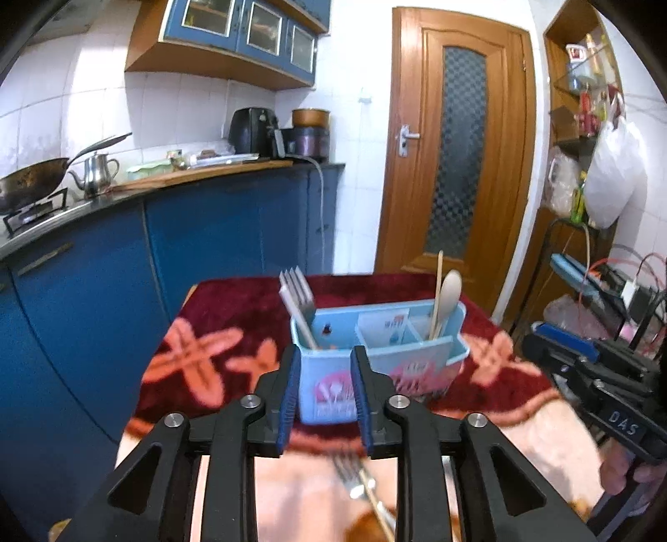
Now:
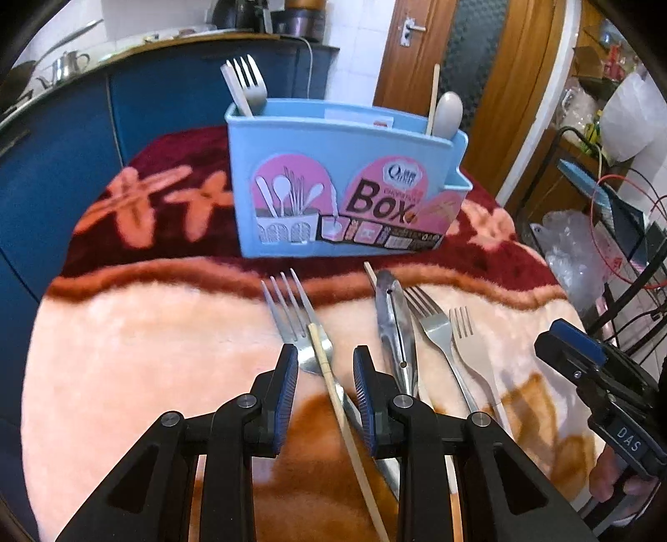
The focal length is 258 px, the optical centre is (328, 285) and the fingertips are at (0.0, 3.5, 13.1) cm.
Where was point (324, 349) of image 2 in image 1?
[370, 485]
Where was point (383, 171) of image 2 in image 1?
[403, 369]
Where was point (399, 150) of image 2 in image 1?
[414, 356]
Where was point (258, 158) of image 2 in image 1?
[320, 375]
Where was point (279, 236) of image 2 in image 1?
[332, 411]
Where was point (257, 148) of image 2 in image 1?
[320, 370]
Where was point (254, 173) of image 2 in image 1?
[317, 382]
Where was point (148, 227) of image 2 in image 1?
[218, 392]
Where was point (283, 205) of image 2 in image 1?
[336, 397]
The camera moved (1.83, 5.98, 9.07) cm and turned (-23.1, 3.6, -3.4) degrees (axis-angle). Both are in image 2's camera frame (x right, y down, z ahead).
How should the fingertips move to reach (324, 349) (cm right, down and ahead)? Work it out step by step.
Match in image 1: (370, 485)
Lens distortion: too large to triangulate
Estimated depth ≈ 14.7 cm
Right of the camera = (x - centre x) · depth / focal length = (324 - 328) · 14.7 / 258 = -0.2 cm
Down from the camera = (y - centre y) · depth / focal length = (349 - 285) · 14.7 / 258 = 3.6 cm
From the fingertips = (right, down, depth) - fingertips = (-0.2, 3.6, 14.7) - (0.0, 3.5, 13.1) = (-0.2, 0.1, 1.6) cm
Between the fingers? no
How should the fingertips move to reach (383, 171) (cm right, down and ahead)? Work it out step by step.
Match in image 1: (403, 369)
Lens distortion: too large to triangulate
Estimated depth ≈ 15.0 cm
Right of the camera ≈ 3.5 cm
Down from the camera ≈ -7.3 cm
From the fingertips = (right, down, depth) - fingertips = (3.5, -7.3, 15.0) - (0.0, 3.5, 13.1) = (3.5, -10.8, 1.9) cm
Between the fingers? no
